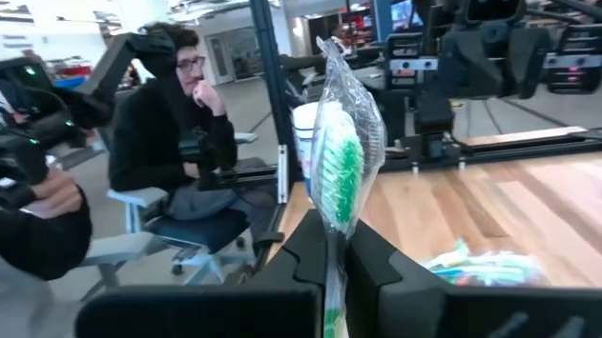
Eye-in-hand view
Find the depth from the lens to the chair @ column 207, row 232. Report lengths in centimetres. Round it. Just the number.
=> 134
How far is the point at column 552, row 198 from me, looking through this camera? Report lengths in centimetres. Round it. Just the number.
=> 57
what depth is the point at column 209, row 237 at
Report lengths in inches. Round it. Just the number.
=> 53
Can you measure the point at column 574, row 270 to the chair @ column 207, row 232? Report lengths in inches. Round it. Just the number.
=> 48
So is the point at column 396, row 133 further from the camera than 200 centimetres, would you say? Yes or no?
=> no
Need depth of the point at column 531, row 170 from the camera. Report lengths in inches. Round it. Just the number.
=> 27
